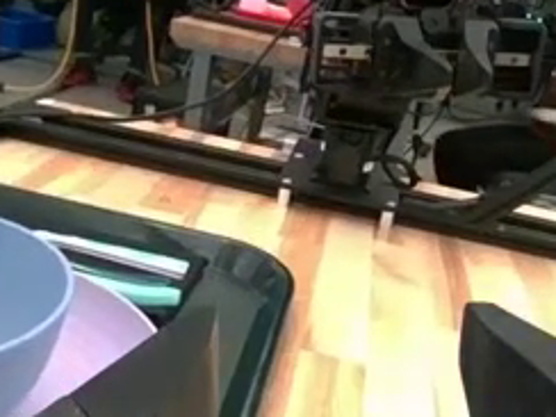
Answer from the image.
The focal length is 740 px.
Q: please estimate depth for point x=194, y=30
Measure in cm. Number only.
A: 203.6
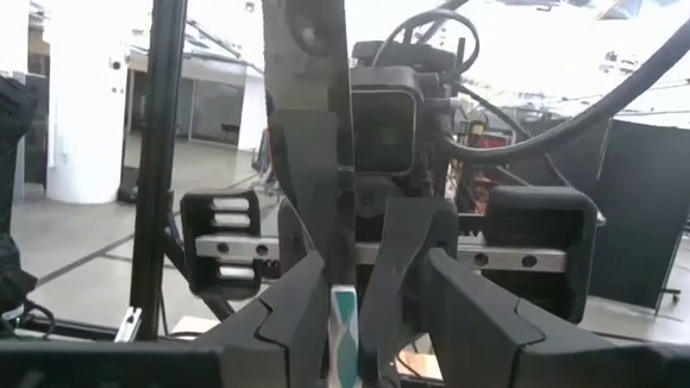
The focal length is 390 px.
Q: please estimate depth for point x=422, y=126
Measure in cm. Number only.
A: 18.1
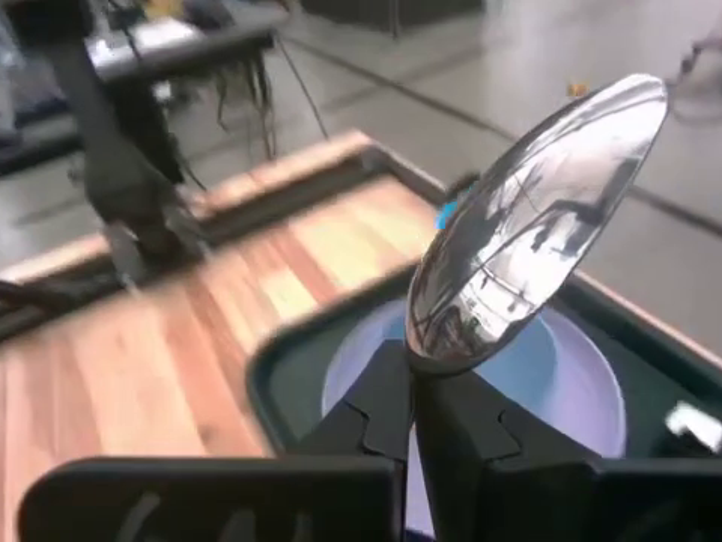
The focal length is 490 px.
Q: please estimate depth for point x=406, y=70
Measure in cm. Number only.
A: 354.1
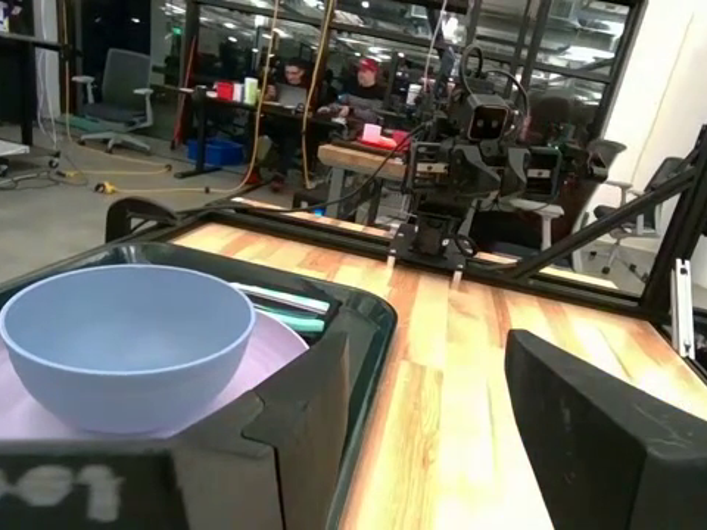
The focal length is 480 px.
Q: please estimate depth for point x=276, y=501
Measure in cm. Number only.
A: 5.7
